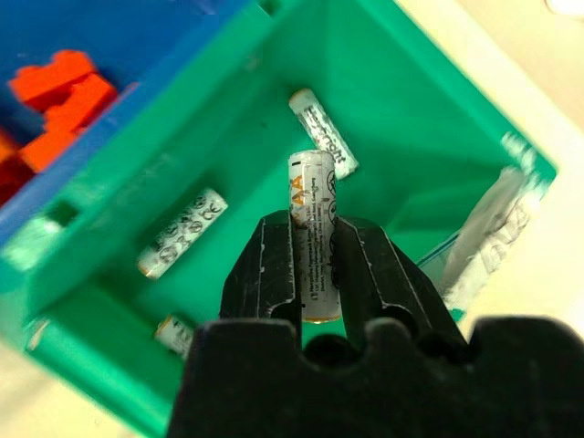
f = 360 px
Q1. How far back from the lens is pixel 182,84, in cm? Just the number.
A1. 10.8

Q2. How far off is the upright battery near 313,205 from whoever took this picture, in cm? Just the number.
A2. 9.9

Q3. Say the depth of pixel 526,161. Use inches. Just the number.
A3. 5.0

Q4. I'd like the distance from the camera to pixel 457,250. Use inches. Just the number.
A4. 5.0

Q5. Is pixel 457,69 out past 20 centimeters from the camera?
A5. no

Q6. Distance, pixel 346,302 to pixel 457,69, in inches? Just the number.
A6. 3.7

